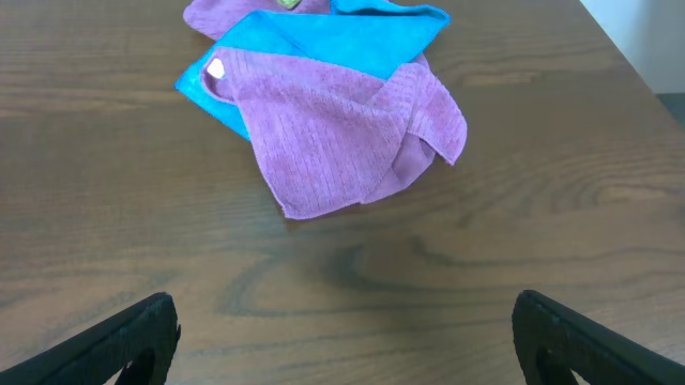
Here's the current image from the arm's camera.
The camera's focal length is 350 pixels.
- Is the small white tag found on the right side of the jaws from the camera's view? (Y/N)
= N.
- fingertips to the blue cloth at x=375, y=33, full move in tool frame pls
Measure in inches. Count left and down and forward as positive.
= [-1.5, -2.8, 13.9]
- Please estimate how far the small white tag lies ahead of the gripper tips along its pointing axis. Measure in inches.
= 12.3
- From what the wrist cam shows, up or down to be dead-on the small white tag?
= up
